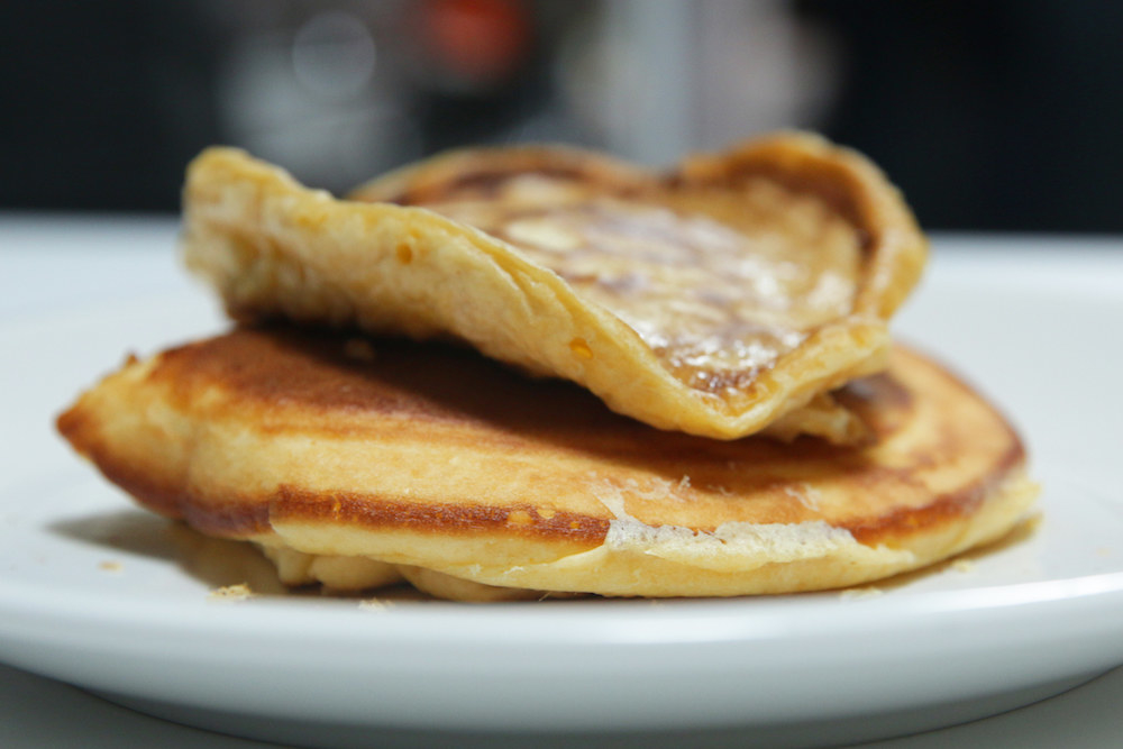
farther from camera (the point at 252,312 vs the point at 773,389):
point at 252,312
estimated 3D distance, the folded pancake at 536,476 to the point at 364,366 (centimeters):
3.1
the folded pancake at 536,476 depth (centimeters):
19.0
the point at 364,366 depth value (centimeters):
21.0
